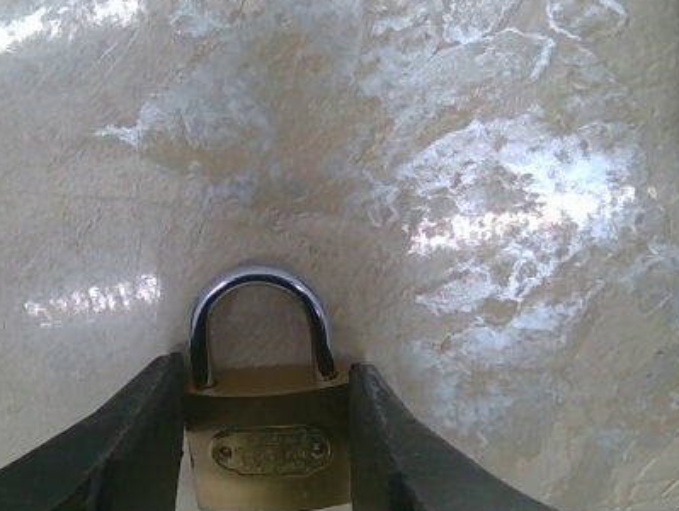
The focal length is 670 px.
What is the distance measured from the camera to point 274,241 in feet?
0.46

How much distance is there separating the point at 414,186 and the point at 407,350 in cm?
3.7

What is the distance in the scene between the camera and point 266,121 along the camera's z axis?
5.25 inches

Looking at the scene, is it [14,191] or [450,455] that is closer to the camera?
[450,455]

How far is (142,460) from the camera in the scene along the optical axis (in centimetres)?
10.0

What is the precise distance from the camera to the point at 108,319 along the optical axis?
0.14m

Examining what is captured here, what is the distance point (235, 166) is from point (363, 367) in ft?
0.16

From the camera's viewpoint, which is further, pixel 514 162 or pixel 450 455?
pixel 514 162

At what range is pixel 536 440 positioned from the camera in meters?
0.16

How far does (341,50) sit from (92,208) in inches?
2.39

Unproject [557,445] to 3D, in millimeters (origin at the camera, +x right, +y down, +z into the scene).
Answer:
(52, 45, 160)

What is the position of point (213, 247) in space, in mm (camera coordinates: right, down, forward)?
(-27, -2, 141)

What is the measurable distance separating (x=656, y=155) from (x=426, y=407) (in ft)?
0.24

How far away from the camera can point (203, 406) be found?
0.461 ft

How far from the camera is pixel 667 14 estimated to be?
13.1cm

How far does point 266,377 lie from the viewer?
0.478 ft

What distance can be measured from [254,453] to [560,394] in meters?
0.07

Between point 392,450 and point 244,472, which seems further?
point 244,472

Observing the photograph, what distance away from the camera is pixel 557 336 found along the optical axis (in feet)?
0.50

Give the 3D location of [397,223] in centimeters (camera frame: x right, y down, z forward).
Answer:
(1.2, -0.7, 14.1)

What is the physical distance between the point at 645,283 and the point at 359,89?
0.08m
